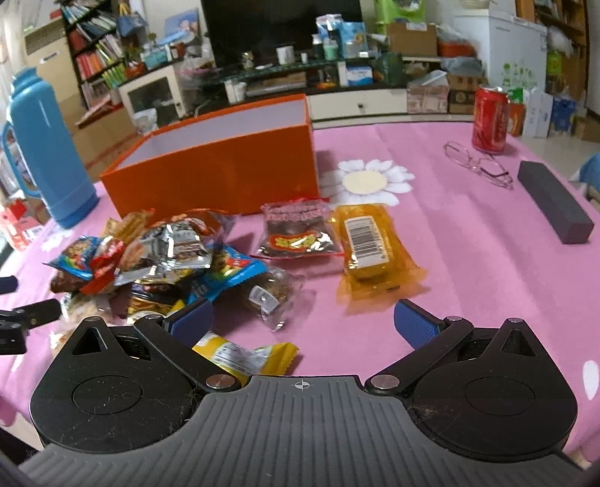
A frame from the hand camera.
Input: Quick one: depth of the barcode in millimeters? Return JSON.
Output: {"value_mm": 228}
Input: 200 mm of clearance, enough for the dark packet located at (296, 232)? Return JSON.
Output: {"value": true}
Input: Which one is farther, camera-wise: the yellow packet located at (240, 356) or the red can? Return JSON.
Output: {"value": "red can"}
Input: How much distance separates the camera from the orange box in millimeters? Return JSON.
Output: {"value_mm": 303}
